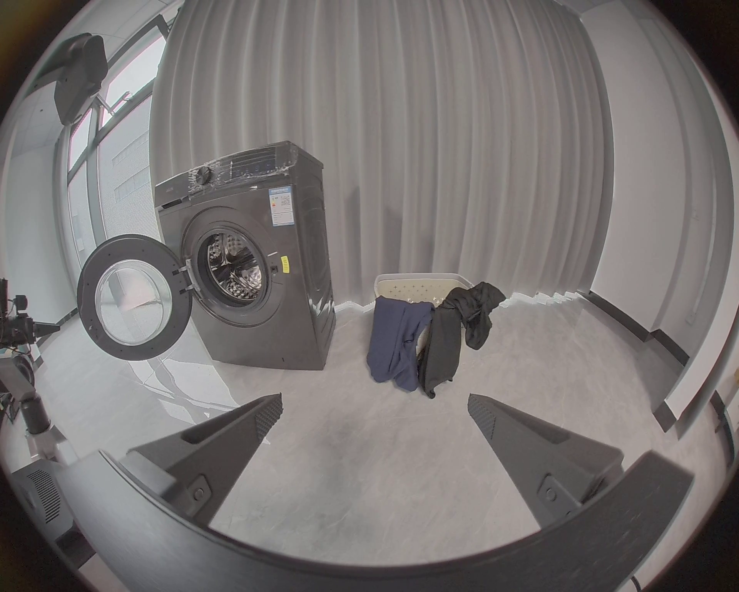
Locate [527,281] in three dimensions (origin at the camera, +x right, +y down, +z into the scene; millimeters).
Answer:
(1169, -107, 1250)

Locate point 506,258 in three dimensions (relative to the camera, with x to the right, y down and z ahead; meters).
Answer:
(0.924, -0.251, 1.186)

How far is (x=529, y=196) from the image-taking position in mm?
962

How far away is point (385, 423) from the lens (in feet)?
1.991

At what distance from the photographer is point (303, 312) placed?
0.679 m

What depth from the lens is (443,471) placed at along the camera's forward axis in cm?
44.4

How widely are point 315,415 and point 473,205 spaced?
128.1cm

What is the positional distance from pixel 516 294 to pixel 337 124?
5.362 ft

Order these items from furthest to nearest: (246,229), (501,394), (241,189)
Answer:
1. (501,394)
2. (246,229)
3. (241,189)

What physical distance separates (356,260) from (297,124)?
835mm

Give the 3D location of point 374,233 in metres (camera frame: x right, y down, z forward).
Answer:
(0.027, -0.360, 1.136)

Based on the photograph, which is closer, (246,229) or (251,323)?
(246,229)

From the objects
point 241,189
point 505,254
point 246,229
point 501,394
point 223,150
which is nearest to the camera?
point 241,189

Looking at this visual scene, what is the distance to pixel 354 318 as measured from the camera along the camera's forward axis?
119.6 cm

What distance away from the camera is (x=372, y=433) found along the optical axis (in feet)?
1.889

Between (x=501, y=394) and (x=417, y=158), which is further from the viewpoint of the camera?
(x=417, y=158)

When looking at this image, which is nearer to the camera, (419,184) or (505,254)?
(419,184)

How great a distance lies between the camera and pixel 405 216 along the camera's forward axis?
1.033 m

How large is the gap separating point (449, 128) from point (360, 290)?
3.473 feet

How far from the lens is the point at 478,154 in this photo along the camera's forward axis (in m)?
0.878

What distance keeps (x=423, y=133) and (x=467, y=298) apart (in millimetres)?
914

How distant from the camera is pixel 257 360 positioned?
2.626 feet

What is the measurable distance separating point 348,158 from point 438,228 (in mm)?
616
